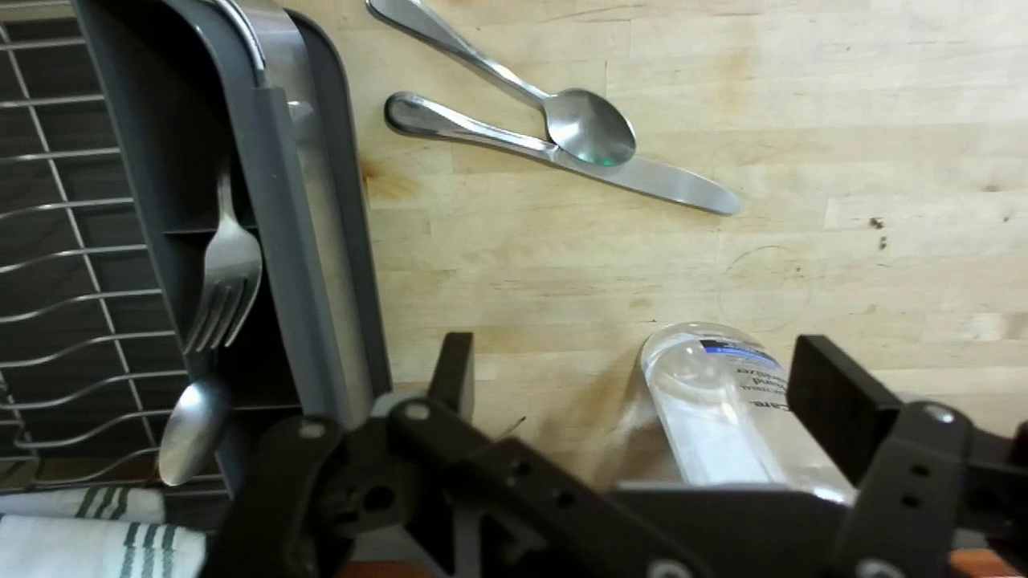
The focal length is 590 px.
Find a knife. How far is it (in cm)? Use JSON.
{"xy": [419, 117], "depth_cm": 39.0}
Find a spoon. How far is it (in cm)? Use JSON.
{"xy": [194, 428], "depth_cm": 28.3}
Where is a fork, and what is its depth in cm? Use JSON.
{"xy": [234, 263], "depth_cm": 26.5}
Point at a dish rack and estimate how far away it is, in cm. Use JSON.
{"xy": [108, 217], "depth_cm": 37.6}
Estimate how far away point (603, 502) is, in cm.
8.2
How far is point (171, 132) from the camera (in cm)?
27.2
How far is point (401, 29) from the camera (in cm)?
37.4
